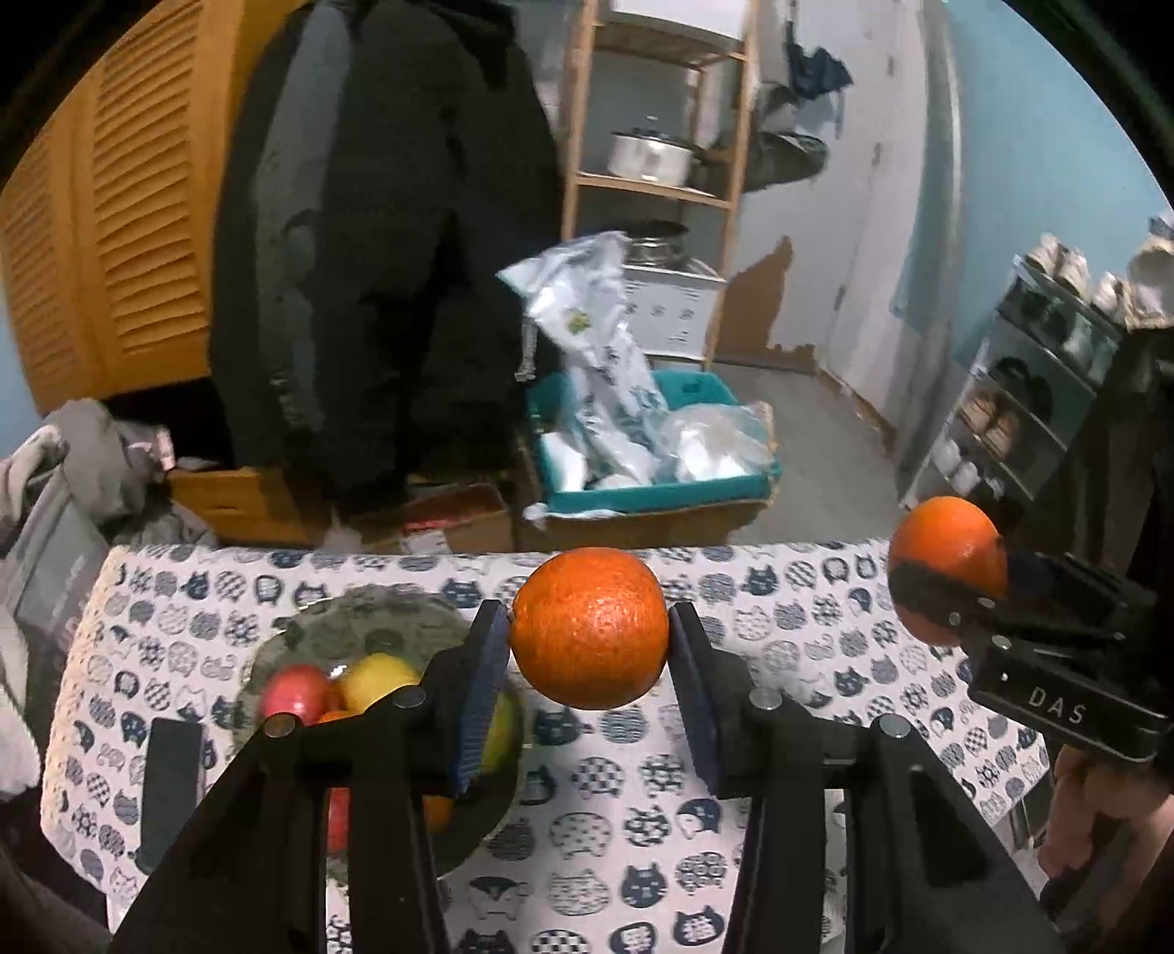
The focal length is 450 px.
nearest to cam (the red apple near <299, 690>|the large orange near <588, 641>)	the large orange
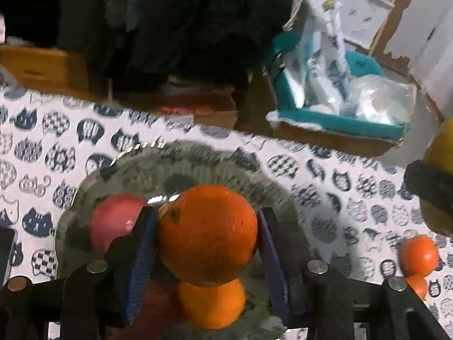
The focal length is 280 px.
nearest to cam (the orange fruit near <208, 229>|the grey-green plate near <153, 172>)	the orange fruit
